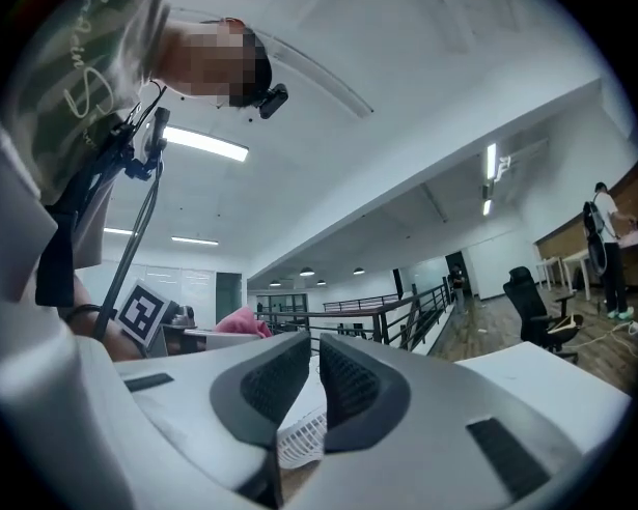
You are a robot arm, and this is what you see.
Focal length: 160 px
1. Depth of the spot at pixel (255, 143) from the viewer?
about 208.2 cm
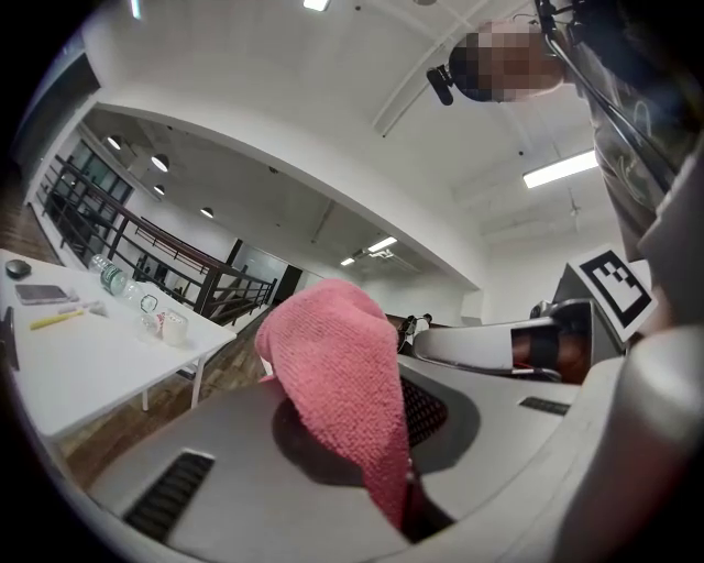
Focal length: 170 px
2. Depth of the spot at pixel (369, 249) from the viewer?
about 432.1 cm
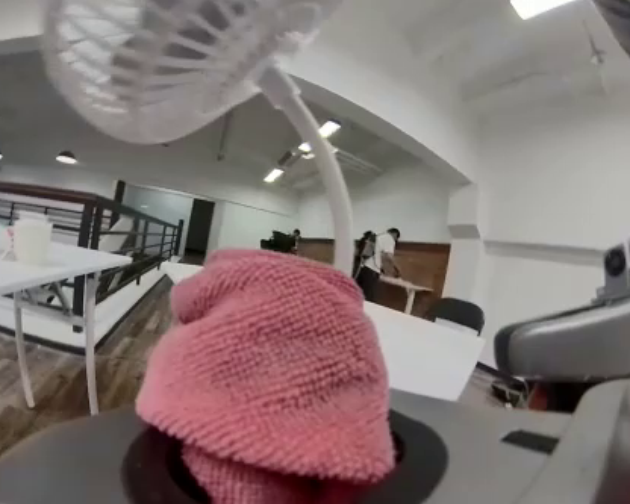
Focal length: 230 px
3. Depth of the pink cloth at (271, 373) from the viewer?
about 4.3 cm
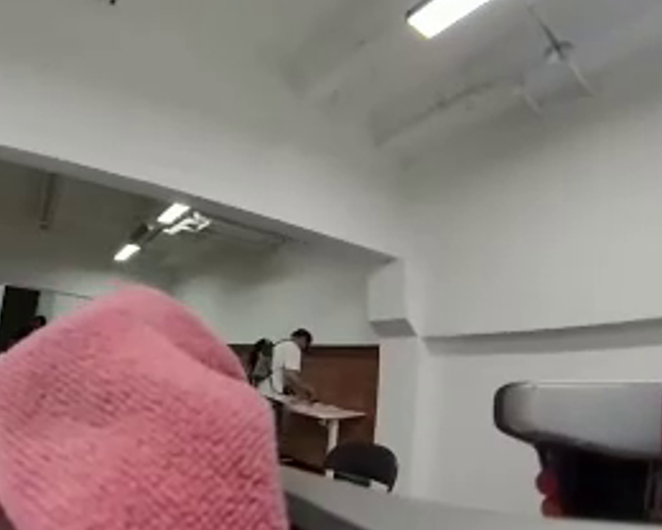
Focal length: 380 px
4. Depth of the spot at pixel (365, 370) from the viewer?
about 371.1 cm
